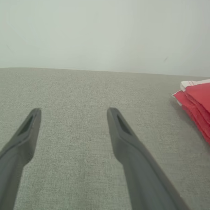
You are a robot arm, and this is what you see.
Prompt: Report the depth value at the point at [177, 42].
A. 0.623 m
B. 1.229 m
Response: A.

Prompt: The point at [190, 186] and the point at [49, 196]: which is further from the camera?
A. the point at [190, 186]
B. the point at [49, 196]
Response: A.

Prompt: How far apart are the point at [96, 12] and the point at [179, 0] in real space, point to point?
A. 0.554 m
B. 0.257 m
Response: B.

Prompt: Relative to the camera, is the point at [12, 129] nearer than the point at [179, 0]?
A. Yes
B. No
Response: A.

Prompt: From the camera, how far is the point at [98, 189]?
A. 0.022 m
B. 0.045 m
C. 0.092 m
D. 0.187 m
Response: D.

